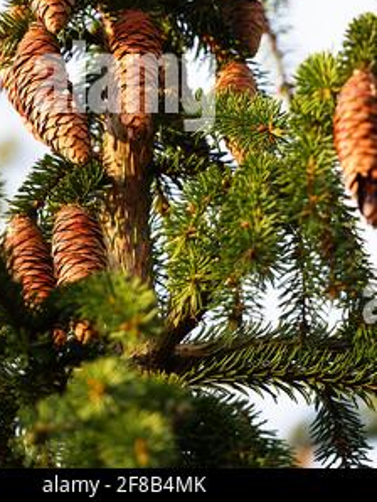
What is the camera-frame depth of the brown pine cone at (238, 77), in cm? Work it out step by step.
Edges: (215, 80), (255, 80)
Physical size across the line of sight ≈ 3.4 cm
Size in pixels = 255 − 215 = 40 px
Focal length ≈ 3960 px
Depth = focal length × physical size ÷ size in pixels = 3960 × 3.4 ÷ 40 = 336.6 cm
